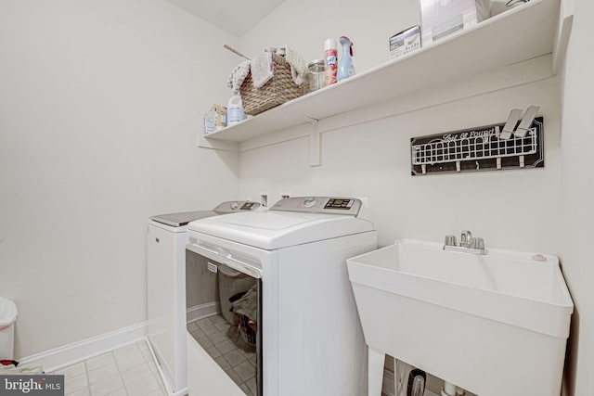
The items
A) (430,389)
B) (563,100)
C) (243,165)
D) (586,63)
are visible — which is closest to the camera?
(586,63)

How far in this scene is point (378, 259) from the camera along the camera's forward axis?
1135 millimetres

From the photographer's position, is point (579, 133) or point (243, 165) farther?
point (243, 165)

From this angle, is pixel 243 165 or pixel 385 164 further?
pixel 243 165

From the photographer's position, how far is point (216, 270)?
1.10 metres

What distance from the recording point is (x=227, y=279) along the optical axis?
1.05m

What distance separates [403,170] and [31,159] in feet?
7.55

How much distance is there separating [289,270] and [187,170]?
1719 millimetres

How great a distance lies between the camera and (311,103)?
1493mm

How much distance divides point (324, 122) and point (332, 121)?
72mm

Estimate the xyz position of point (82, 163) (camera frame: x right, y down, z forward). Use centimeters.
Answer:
(-152, -24, 175)

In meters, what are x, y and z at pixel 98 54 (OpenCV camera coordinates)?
(-1.45, -1.05, 1.81)

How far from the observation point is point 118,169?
1891 millimetres

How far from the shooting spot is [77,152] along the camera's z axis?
1.73 meters

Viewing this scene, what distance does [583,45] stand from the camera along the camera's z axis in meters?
0.56

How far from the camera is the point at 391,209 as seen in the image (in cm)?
143

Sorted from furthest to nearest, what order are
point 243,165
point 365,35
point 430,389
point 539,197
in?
point 243,165 > point 365,35 > point 430,389 > point 539,197

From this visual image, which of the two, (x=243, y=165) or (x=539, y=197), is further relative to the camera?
(x=243, y=165)

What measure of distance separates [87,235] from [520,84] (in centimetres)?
264

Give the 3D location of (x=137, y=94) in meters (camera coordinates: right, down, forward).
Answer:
(-1.27, -0.83, 1.98)

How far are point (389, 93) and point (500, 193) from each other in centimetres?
72

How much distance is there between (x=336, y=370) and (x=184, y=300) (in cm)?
91

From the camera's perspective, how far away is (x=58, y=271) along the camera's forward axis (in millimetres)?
1676
